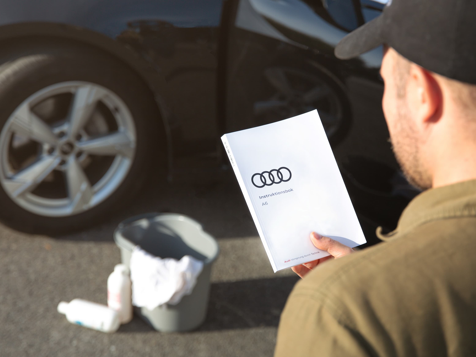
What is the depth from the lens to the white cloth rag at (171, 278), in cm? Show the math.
Edges: (130, 265), (203, 265)
Real size parallel to the image plane: about 31.7 cm
Size in pixels = 203 - 130 = 73 px
Focal length: about 530 px
Distance from the camera = focal length * real size / size in pixels = 530 * 31.7 / 73 = 230.2 cm
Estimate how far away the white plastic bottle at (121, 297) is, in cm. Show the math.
Edges: (117, 264), (121, 323)
Real size parallel to the image plane: about 27.3 cm
Size in pixels = sqrt((121 - 117)^2 + (323 - 264)^2) = 59 px
Distance from the camera = focal length * real size / size in pixels = 530 * 27.3 / 59 = 245.2 cm
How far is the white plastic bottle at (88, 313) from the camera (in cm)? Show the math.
Edges: (57, 306), (120, 323)
Real size parallel to the image plane: about 29.3 cm
Size in pixels = sqrt((120 - 57)^2 + (323 - 306)^2) = 65 px
Distance from the camera = focal length * real size / size in pixels = 530 * 29.3 / 65 = 238.9 cm
